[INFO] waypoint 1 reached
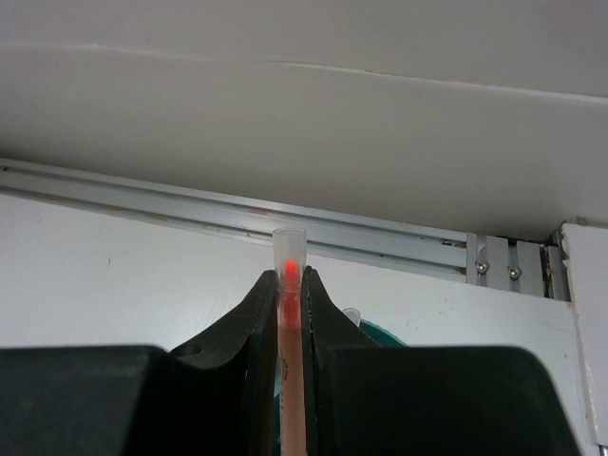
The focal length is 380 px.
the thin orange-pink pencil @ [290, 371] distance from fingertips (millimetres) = 34
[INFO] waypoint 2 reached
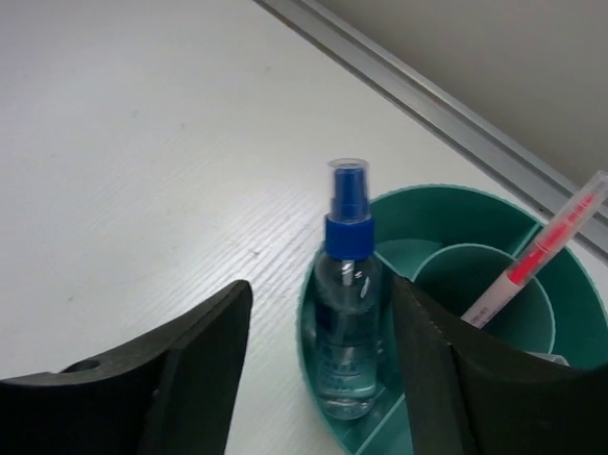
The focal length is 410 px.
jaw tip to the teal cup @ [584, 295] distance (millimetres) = 130
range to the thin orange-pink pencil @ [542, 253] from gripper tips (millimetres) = 84
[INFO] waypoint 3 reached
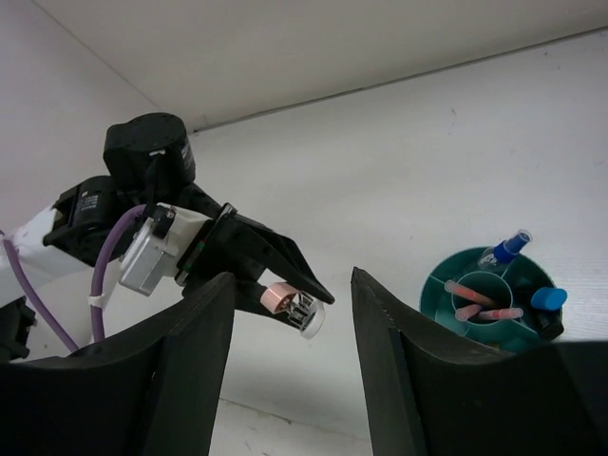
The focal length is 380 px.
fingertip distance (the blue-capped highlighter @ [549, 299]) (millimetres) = 338
